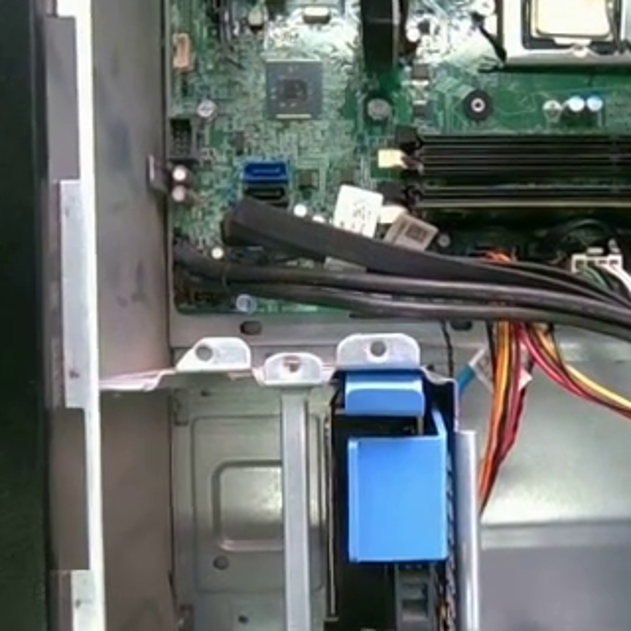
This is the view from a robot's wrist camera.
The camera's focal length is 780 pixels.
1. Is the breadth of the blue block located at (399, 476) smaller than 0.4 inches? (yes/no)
no
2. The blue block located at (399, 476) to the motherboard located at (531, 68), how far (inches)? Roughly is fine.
8
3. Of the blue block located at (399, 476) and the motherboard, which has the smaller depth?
blue block
